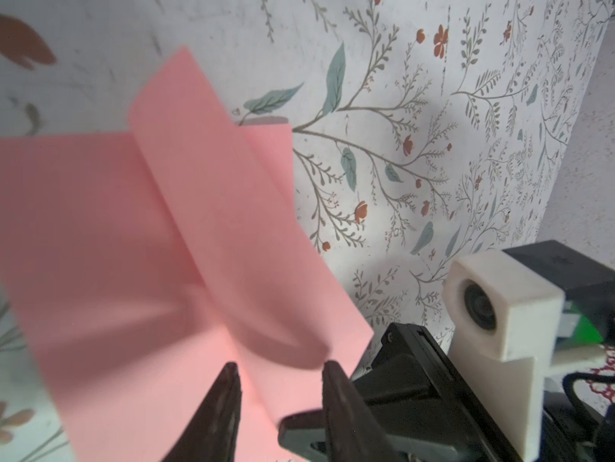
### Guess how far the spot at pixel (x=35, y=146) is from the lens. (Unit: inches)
2.3 inches

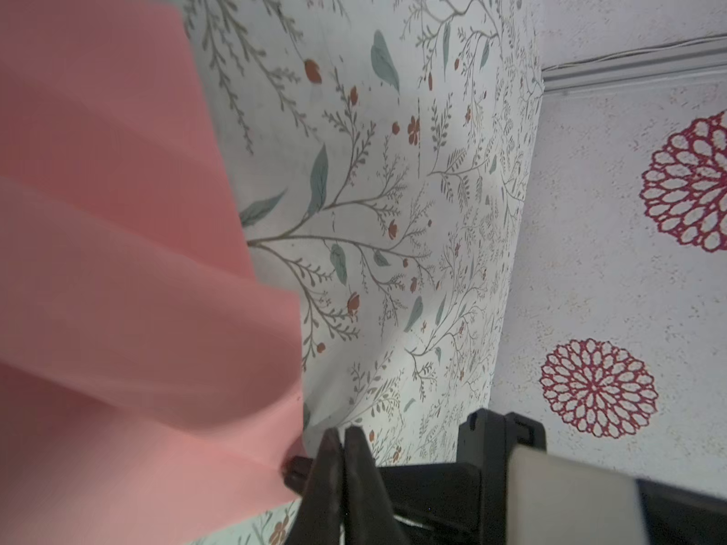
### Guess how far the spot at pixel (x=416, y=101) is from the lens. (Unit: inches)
7.5 inches

